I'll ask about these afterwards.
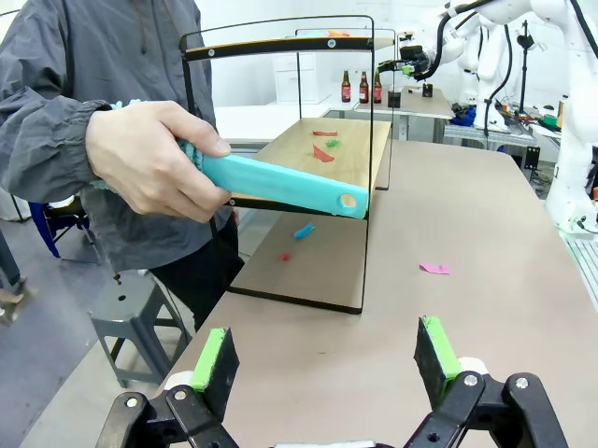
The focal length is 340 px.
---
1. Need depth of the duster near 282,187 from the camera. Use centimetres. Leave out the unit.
26.1
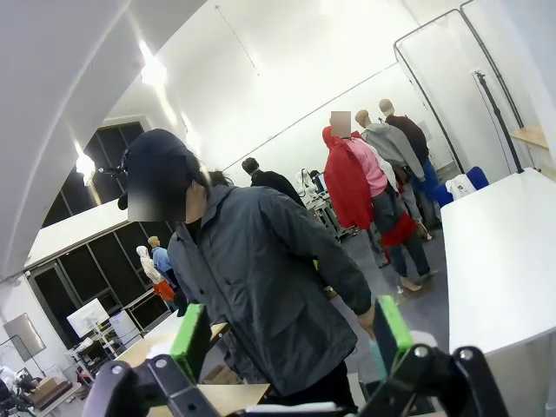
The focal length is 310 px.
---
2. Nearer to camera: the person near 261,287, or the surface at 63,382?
person near 261,287
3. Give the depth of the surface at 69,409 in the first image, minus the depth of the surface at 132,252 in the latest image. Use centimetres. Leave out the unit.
-529.2
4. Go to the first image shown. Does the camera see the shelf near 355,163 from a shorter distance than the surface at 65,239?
Yes.
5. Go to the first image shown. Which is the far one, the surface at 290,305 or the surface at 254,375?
surface at 290,305
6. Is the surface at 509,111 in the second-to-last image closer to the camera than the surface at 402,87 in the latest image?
Yes.
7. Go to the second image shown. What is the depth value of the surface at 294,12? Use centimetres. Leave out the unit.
404.7
